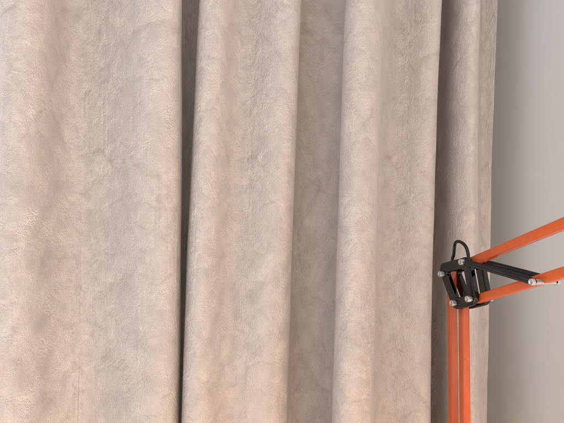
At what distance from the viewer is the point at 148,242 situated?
56 cm

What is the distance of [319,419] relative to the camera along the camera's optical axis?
682 millimetres

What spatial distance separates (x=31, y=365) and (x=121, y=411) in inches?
4.6

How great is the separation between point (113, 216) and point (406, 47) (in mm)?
447

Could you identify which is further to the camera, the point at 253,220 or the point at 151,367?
the point at 253,220

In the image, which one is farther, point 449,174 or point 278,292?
point 449,174

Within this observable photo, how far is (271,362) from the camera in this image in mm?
608

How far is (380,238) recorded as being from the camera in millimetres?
655

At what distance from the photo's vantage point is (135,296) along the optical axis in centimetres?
57

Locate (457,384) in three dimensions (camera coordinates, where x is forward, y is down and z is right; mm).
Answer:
(524, 188, 188)

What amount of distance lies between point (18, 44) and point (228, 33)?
0.23 metres

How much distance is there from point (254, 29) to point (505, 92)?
15.3 inches

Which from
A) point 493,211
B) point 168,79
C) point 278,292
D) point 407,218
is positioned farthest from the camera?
point 493,211

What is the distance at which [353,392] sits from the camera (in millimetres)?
577

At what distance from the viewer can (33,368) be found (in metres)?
0.53

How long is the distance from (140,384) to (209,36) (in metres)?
0.42

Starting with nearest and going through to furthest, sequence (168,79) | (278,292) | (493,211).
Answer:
(168,79) → (278,292) → (493,211)

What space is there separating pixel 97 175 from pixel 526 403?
0.65 m

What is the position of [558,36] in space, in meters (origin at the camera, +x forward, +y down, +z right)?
(0.63, -0.23, 0.36)

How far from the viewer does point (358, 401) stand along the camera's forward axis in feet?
1.89

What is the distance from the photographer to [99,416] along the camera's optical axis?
1.93ft

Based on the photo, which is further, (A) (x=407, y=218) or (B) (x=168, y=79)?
(A) (x=407, y=218)

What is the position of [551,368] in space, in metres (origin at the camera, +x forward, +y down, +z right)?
(0.63, 0.21, 0.35)
